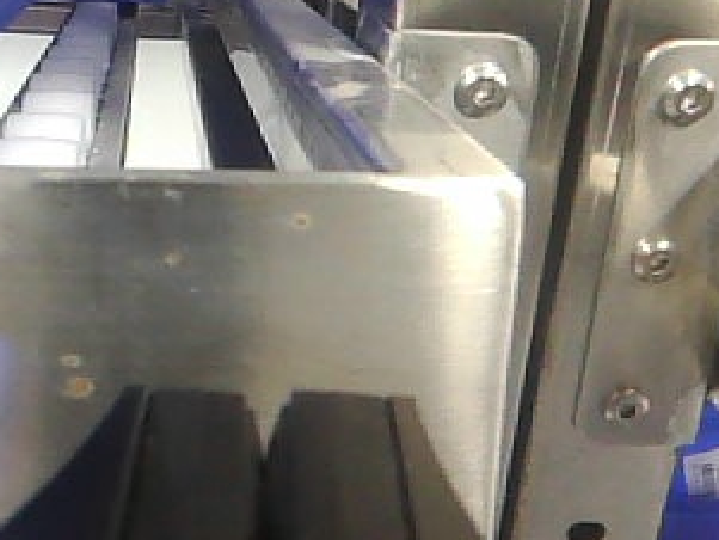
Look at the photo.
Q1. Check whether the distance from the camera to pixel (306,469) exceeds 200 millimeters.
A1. no

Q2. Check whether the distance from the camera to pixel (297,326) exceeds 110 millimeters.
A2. yes

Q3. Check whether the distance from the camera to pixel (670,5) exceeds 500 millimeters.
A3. no

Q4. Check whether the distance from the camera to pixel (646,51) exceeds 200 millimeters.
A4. yes

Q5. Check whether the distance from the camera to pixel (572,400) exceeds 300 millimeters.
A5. yes

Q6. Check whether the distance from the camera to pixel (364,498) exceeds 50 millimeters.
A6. yes

